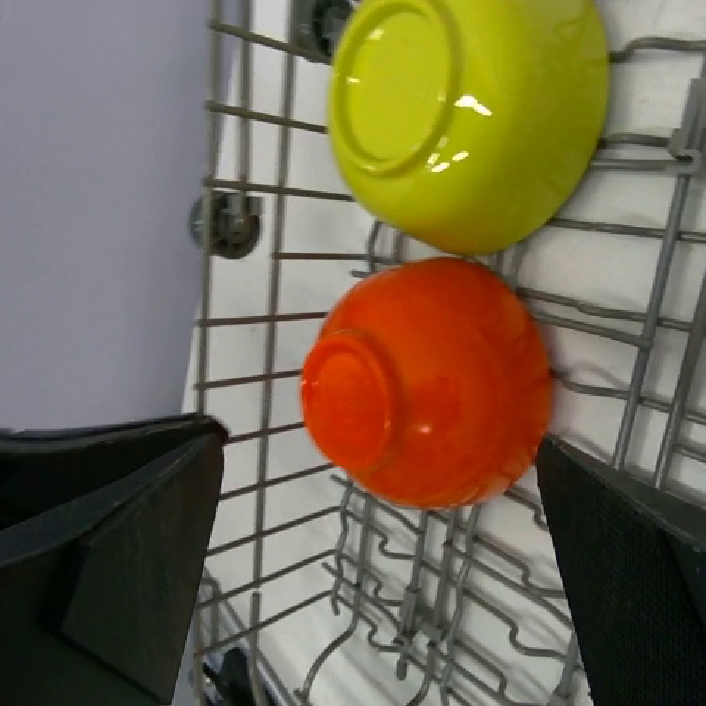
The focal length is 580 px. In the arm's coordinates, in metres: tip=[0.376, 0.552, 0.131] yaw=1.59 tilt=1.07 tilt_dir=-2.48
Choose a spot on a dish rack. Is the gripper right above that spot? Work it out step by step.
Dish rack: pixel (350, 594)
Spot straight below the gripper: (557, 395)
Gap right in the picture ≈ -0.140 m
Gap up in the picture ≈ -0.136 m
Picture right, in the arm's axes = (cos(yaw), sin(yaw)) = (cos(1.59), sin(1.59)) = (-0.019, 1.000)
Picture up, in the arm's axes = (-sin(yaw), cos(yaw)) = (-1.000, -0.019)
Move = gap right × picture right + gap up × picture up = -0.140 × (-0.019, 1.000) + (-0.136) × (-1.000, -0.019) = (0.139, -0.137) m
Goal = tip + move = (0.376, 0.552) + (0.139, -0.137) = (0.515, 0.415) m
Distance to move = √(0.139² + (-0.137)²) = 0.195 m
Lined up (within 0.02 m)? 0.195 ≥ 0.02, so no
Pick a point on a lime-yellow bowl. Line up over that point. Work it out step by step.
Lime-yellow bowl: pixel (468, 103)
Spot straight below the gripper: (557, 395)
Gap right in the picture ≈ -0.006 m
Gap up in the picture ≈ 0.092 m
Picture right, in the arm's axes = (cos(yaw), sin(yaw)) = (cos(1.59), sin(1.59)) = (-0.019, 1.000)
Picture up, in the arm's axes = (-sin(yaw), cos(yaw)) = (-1.000, -0.019)
Move = gap right × picture right + gap up × picture up = -0.006 × (-0.019, 1.000) + 0.092 × (-1.000, -0.019) = (-0.092, -0.008) m
Goal = tip + move = (0.376, 0.552) + (-0.092, -0.008) = (0.284, 0.544) m
Distance to move = √((-0.092)² + (-0.008)²) = 0.092 m
Lined up before moving (within 0.02 m)? 0.092 ≥ 0.02, so no
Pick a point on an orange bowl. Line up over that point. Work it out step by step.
Orange bowl: pixel (425, 383)
Spot straight below the gripper: (557, 395)
Gap right in the picture ≈ -0.024 m
Gap up in the picture ≈ 0.005 m
Picture right, in the arm's axes = (cos(yaw), sin(yaw)) = (cos(1.59), sin(1.59)) = (-0.019, 1.000)
Picture up, in the arm's axes = (-sin(yaw), cos(yaw)) = (-1.000, -0.019)
Move = gap right × picture right + gap up × picture up = -0.024 × (-0.019, 1.000) + 0.005 × (-1.000, -0.019) = (-0.005, -0.024) m
Goal = tip + move = (0.376, 0.552) + (-0.005, -0.024) = (0.371, 0.528) m
Distance to move = √((-0.005)² + (-0.024)²) = 0.025 m
Lined up before moving (within 0.02 m)? 0.025 ≥ 0.02, so no
